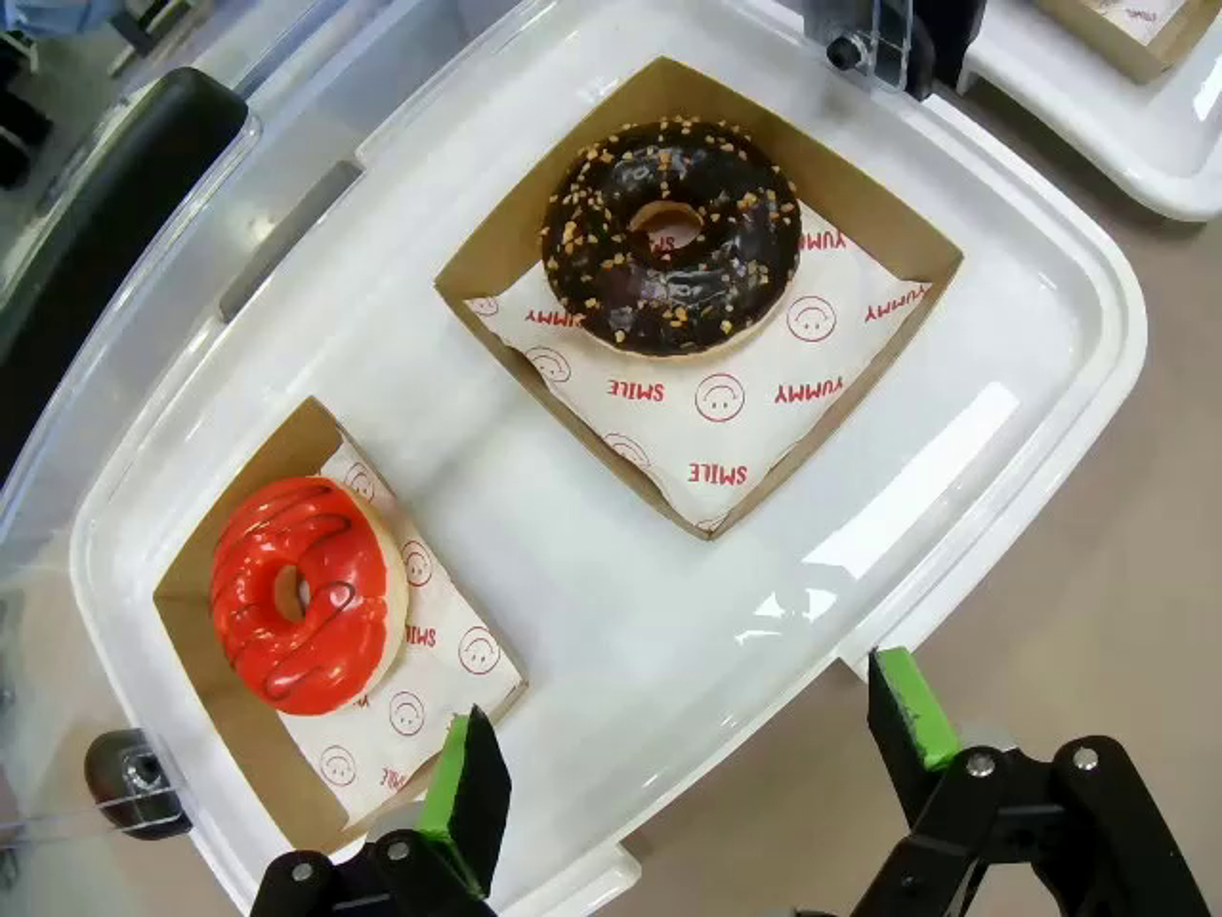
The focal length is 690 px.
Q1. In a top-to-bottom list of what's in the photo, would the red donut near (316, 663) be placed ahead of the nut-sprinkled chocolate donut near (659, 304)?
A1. no

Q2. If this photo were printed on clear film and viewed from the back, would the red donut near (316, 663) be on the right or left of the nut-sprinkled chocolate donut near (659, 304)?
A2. right

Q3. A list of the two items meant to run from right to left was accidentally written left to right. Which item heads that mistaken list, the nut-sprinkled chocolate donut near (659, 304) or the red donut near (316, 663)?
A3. the red donut

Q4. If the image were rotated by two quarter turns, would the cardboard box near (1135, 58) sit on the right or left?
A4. left

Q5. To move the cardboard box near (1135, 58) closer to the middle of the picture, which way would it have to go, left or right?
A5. left

